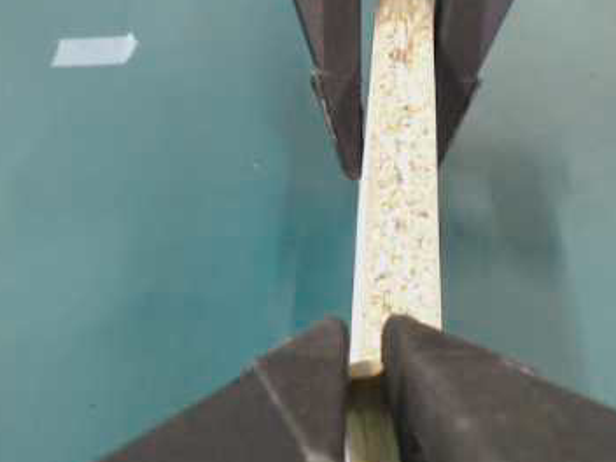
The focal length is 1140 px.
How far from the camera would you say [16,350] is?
26.6 cm

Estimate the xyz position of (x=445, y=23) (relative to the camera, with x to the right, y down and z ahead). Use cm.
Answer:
(3.5, -5.2, 29.4)

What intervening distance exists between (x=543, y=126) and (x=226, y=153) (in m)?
0.095

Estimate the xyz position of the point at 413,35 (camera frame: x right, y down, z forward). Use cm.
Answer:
(2.6, -4.8, 28.3)

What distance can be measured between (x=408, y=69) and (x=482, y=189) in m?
0.060

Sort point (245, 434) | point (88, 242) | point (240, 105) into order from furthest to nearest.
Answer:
point (240, 105) > point (88, 242) > point (245, 434)

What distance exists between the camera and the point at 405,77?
0.265 m

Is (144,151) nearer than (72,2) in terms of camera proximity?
Yes

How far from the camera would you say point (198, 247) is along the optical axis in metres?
0.297

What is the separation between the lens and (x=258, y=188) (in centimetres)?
32.0

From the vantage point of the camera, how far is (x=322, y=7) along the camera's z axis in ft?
0.963

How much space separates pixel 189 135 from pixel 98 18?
95 mm

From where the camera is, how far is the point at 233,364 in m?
0.258

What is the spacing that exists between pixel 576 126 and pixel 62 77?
0.547ft

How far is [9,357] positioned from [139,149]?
9.5cm

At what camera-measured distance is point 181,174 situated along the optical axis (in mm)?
327

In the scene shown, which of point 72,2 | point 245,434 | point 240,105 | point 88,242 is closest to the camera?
point 245,434

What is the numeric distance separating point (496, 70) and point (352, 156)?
0.298ft

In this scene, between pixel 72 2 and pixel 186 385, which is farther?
pixel 72 2

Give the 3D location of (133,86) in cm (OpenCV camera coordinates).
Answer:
(-5.7, -4.7, 37.3)

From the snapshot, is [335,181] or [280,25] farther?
[280,25]

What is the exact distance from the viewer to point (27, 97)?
14.52 inches

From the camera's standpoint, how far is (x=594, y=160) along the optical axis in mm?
326
